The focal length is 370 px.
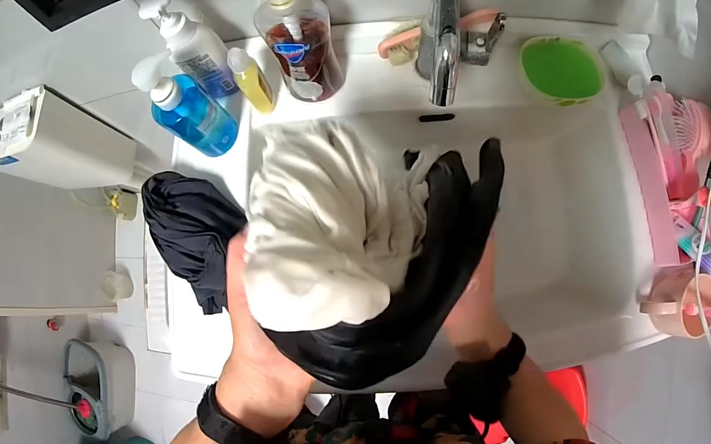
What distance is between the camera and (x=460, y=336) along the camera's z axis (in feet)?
1.127

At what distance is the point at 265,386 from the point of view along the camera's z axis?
8.67 inches

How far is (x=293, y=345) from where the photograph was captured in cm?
19.5

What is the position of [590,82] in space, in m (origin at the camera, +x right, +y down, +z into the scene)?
(0.347, -0.196, 0.437)

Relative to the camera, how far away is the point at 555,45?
0.443 metres

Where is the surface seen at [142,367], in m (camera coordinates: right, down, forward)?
(-0.930, 0.664, 1.344)

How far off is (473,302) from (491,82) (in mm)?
305

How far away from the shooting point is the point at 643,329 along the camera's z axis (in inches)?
16.33

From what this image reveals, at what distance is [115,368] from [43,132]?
1275mm

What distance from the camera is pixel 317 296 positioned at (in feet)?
0.504

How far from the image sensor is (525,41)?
449 millimetres

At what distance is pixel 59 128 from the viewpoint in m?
0.578

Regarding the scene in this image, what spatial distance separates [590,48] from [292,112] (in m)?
0.468

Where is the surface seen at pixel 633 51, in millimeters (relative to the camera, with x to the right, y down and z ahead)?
(456, -264, 431)

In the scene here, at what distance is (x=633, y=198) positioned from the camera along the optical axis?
425 millimetres
